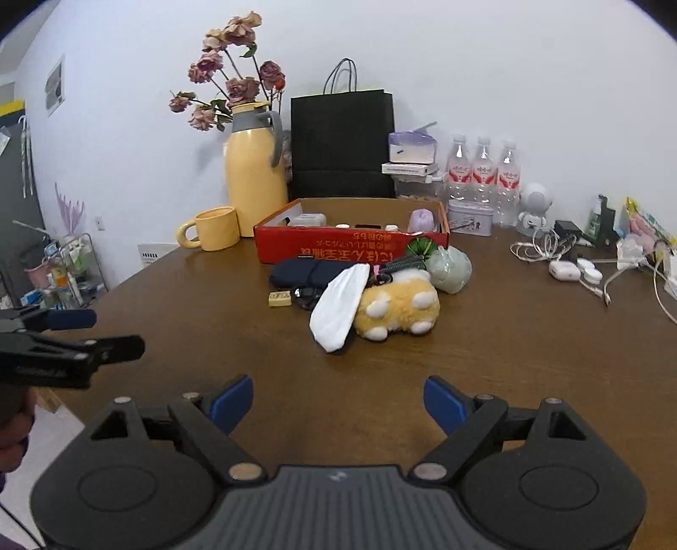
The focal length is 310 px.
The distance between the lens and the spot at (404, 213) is 26.2 in.
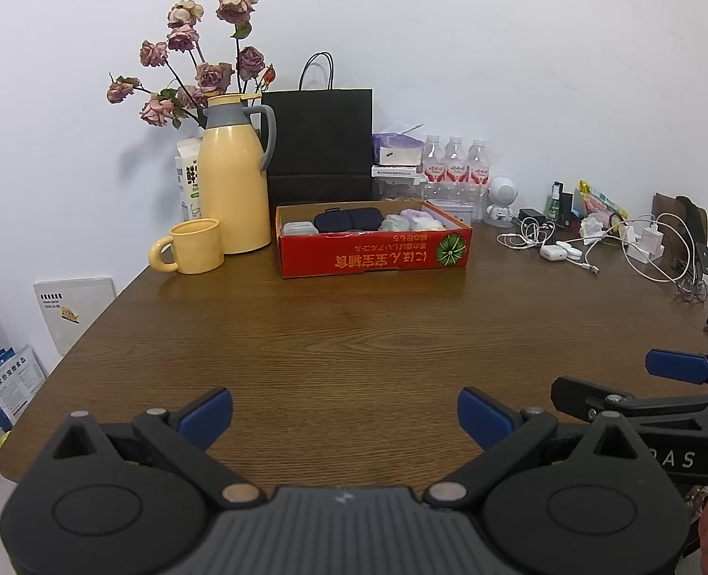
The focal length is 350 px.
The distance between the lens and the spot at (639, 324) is 17.1 in.
